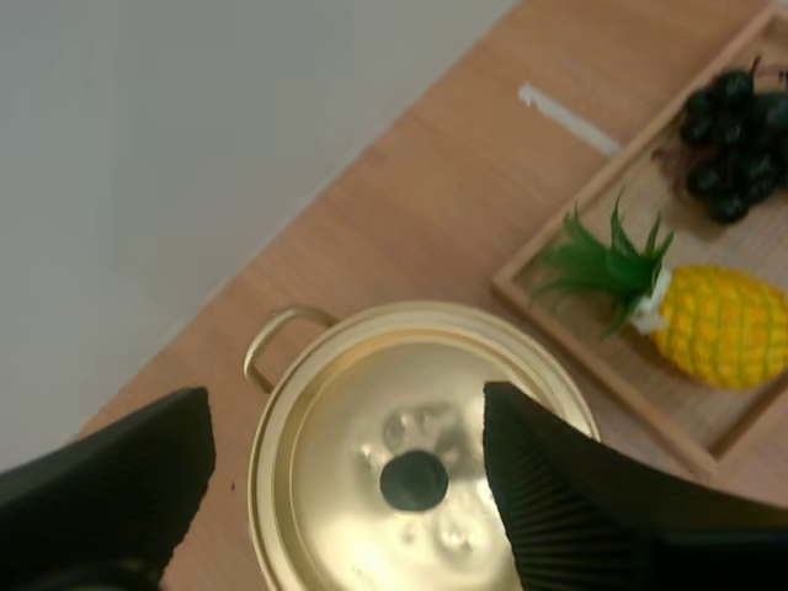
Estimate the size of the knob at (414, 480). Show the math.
True span ≈ 2.5 cm
Edge pixels: (414, 450), (414, 511)
Span in the image = 511 − 450 = 61 px
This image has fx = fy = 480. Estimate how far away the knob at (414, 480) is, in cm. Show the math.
Depth = focal length × true span / span in the image = 480 × 2.5 / 61 = 19.7 cm
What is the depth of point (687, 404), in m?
0.266
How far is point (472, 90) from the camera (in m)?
0.360
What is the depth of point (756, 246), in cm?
28.1
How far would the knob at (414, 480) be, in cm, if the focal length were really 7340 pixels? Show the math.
Depth = focal length × true span / span in the image = 7340 × 2.5 / 61 = 300.8 cm
